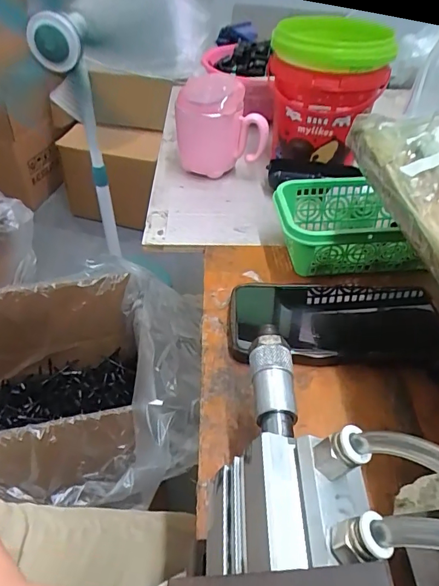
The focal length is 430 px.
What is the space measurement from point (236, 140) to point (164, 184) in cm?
10.2

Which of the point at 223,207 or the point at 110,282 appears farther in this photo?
the point at 110,282

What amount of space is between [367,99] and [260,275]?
239mm

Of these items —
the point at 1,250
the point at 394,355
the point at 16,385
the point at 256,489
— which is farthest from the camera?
the point at 1,250

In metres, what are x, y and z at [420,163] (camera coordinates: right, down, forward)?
(0.122, -0.079, 0.263)

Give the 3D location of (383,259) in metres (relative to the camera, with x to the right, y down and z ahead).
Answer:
(0.146, -0.030, 0.385)

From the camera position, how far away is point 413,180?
25.7 cm

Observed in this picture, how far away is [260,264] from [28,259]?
3.040ft

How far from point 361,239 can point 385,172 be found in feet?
0.300

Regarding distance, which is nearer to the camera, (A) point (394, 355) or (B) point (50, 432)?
(A) point (394, 355)

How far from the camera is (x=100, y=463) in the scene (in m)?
0.618

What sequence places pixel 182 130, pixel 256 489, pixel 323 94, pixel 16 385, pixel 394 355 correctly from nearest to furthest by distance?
pixel 256 489 → pixel 394 355 → pixel 323 94 → pixel 182 130 → pixel 16 385

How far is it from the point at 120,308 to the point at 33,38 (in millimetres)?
579

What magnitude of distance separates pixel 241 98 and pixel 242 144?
6.1 cm

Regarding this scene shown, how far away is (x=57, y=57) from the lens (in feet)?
2.879

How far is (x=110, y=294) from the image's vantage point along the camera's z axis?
80.9 cm

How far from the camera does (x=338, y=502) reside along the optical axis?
0.165 m

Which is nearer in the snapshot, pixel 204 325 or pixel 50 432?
pixel 204 325

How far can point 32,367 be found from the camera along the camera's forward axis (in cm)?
90.1

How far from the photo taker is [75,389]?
0.845 meters

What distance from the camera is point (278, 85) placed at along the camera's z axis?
0.493 m

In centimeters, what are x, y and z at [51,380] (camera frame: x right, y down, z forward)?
(-34.7, 18.2, 89.7)

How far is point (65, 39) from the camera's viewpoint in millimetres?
864
